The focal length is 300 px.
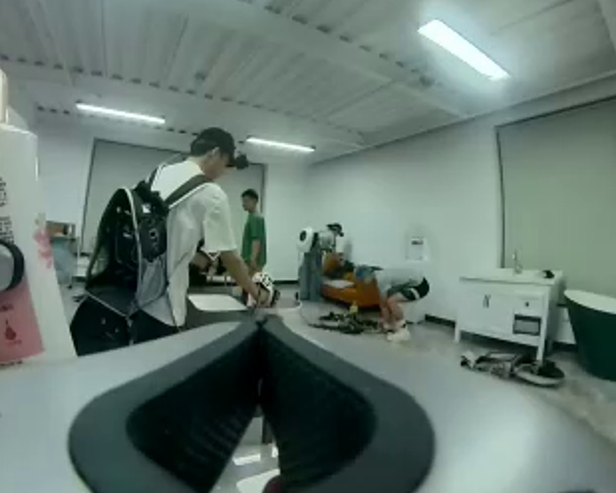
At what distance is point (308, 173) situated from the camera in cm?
634.9

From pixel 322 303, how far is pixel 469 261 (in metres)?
2.291

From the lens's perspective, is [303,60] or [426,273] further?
[426,273]

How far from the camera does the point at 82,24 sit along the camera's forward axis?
66.84 inches

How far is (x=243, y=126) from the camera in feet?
14.457

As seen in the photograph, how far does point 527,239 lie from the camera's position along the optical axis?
10.275 ft

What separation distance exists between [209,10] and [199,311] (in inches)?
77.18

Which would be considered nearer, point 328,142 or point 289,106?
point 289,106

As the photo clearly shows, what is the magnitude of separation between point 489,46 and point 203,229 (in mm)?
2872

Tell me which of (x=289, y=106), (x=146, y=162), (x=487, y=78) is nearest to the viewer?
(x=487, y=78)

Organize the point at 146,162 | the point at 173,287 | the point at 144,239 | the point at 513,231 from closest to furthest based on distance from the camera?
the point at 144,239 < the point at 173,287 < the point at 513,231 < the point at 146,162

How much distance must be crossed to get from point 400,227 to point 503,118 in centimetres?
208.8

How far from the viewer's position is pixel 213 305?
172.7cm

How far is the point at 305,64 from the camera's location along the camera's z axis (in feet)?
8.655

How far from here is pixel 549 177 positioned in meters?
2.860

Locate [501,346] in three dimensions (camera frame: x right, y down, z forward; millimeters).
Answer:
(2042, 1125, 3002)

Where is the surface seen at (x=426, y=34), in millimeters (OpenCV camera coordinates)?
(850, -1374, 1656)

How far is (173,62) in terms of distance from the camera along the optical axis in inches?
98.63

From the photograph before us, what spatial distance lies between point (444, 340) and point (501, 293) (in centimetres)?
83.6

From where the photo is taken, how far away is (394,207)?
4621 mm

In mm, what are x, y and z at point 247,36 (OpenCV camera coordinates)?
(-499, -1804, 2146)

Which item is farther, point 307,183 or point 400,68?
point 307,183

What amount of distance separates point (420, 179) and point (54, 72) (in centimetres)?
508.0
